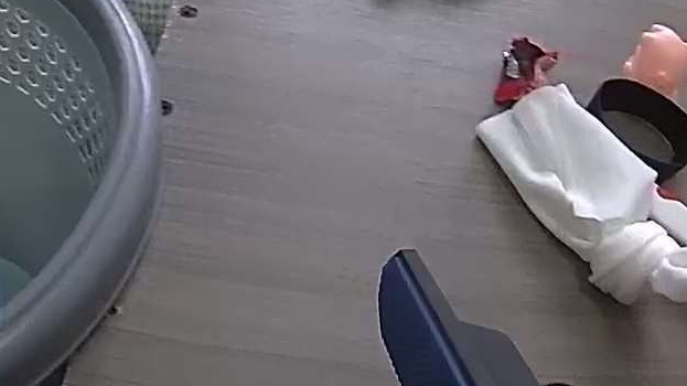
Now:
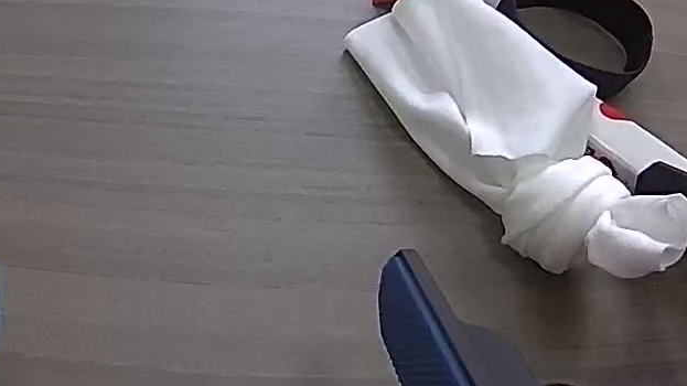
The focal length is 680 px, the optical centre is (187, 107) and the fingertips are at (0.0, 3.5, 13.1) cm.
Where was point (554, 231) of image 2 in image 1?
[627, 272]
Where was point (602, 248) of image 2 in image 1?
[662, 281]
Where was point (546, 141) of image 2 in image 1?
[624, 208]
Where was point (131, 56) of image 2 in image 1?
[315, 128]
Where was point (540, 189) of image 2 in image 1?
[619, 242]
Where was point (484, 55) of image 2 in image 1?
[582, 146]
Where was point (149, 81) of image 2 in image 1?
[330, 148]
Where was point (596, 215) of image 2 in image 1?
[657, 260]
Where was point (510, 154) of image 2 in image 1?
[598, 217]
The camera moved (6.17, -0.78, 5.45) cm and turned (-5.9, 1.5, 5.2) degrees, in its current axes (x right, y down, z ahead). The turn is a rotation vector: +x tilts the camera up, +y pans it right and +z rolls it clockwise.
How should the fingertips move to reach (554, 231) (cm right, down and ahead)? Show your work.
Same point in image 1: (627, 272)
Lens distortion: too large to triangulate
Estimated depth ≈ 15.2 cm
Right of the camera ≈ 9.3 cm
Down from the camera ≈ 3.1 cm
Offset = (right, down, depth) - fingertips = (9.3, 3.1, 15.2) - (0.0, 3.5, 13.1) = (9.3, -0.4, 2.1) cm
Between the fingers? no
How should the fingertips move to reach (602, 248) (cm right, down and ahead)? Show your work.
Same point in image 1: (662, 281)
Lens distortion: too large to triangulate
Estimated depth ≈ 13.2 cm
Right of the camera ≈ 9.5 cm
Down from the camera ≈ 3.2 cm
Offset = (right, down, depth) - fingertips = (9.5, 3.2, 13.2) - (0.0, 3.5, 13.1) = (9.5, -0.3, 0.1) cm
Between the fingers? no
